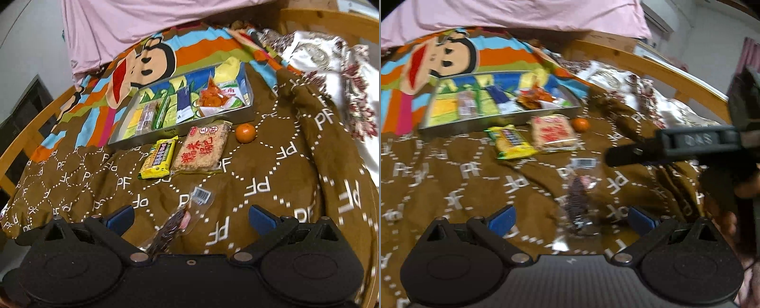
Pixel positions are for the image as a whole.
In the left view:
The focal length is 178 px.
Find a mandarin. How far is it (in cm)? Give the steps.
Position in the image: (246, 133)
Endpoints: (235, 136), (256, 131)
Span in the image = √((256 - 235)² + (136 - 131)²) = 22 px
Physical span ≈ 3.4 cm
Depth = focal length · physical span / span in the image = 178 · 3.4 / 22 = 27.5 cm
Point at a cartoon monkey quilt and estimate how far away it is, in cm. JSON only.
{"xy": [147, 61], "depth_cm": 60.0}
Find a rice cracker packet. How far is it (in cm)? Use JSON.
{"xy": [203, 149], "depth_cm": 27.3}
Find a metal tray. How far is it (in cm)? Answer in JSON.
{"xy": [180, 132], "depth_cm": 35.4}
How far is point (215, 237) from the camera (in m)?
0.18
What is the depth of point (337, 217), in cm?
10.9
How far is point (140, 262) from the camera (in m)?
0.05
